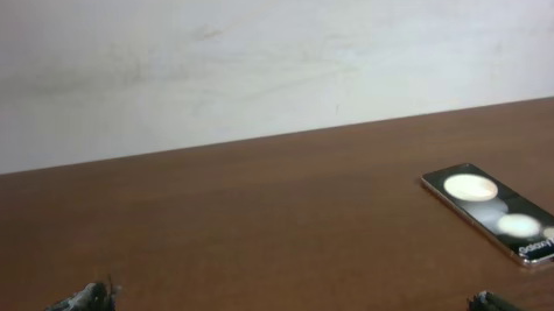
Operator: Estimate the real-world distance between point <139, 205> and point <177, 197>. (Unit: millimeters)
Robot: 48 millimeters.
Operator: Estimate the real-world distance between point <315, 191> and point <146, 172>. (Unit: millimeters)
Robot: 262 millimeters.
Operator: Estimate the real-world distance between point <181, 162> and point <223, 203>. (Unit: millimeters)
Robot: 150 millimeters.
Operator: Nearer to camera: point <177, 197>, or point <237, 65>?
Robot: Point <177, 197>.
